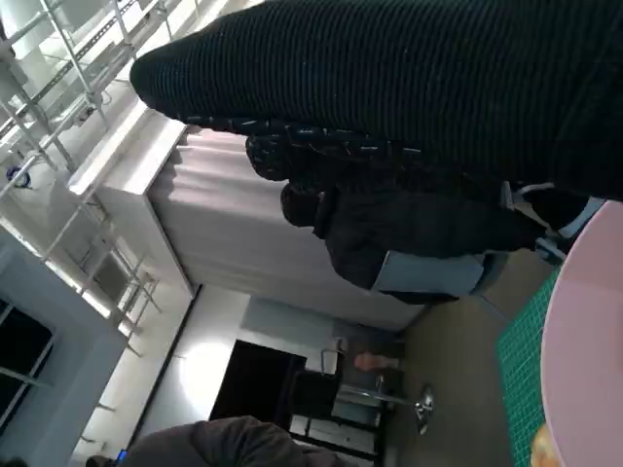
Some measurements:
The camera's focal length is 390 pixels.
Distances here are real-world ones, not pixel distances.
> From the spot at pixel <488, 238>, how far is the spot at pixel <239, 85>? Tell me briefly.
Looks like 102.7 centimetres.
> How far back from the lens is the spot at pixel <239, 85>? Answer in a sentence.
That's 7.1 centimetres.
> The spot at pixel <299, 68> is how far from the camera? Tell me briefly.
About 6.6 centimetres from the camera.
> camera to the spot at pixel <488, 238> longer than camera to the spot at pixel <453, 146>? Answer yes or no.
Yes.
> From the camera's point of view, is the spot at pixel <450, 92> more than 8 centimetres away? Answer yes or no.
No.
